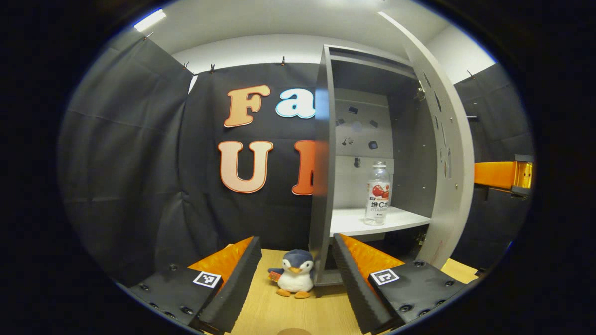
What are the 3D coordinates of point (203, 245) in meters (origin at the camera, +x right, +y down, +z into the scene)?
(-0.628, 0.601, 0.810)

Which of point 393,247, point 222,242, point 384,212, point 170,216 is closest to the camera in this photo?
point 384,212

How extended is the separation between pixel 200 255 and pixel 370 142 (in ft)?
4.327

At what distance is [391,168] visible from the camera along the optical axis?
25.43 inches

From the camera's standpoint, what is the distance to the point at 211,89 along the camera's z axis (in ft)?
2.860

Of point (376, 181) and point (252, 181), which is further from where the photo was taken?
point (252, 181)

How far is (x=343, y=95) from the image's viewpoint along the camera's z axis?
2.177 ft

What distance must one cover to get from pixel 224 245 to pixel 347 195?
0.844m

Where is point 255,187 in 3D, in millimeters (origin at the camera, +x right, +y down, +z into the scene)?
(-226, 124, 816)

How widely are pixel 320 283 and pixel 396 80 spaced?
0.856 meters

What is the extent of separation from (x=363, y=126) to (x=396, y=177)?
1.003 feet

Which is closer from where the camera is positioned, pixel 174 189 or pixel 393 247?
pixel 393 247

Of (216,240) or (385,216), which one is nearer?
(385,216)

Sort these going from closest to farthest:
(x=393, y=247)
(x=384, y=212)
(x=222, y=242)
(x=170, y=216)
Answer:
(x=384, y=212) < (x=393, y=247) < (x=170, y=216) < (x=222, y=242)

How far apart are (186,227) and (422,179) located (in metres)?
1.253

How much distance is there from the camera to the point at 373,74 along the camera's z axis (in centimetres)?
46.3

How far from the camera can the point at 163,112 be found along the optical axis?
657 millimetres

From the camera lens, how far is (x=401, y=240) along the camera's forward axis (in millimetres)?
484

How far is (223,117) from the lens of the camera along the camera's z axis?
0.862 m

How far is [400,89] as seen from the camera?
1.710 ft

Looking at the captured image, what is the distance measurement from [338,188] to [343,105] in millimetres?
426

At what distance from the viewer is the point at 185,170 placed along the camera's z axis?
81.3cm

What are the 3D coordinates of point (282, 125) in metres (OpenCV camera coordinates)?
(-0.086, -0.263, 0.841)
